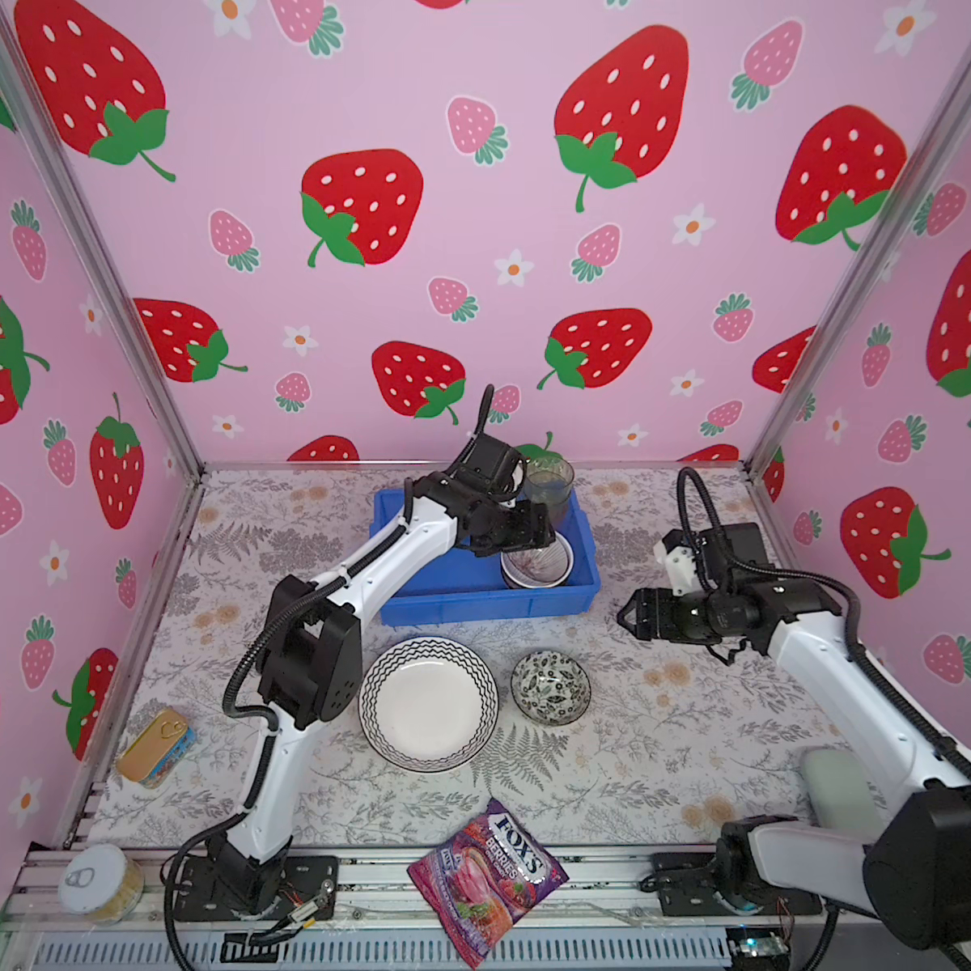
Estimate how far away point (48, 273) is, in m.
0.821
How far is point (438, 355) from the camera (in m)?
1.086
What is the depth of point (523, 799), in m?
0.830
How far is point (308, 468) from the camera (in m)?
1.248
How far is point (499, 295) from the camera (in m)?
0.995
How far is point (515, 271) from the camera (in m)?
0.963
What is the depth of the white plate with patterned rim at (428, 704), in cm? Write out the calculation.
Endpoints: (428, 635), (428, 772)
True size ≈ 20.1 cm
Size in the image = 772 - 635 = 137 px
Focal length ≈ 590 px
Depth = focal length * true size / size in the image = 590 * 20.1 / 137 = 86.6 cm
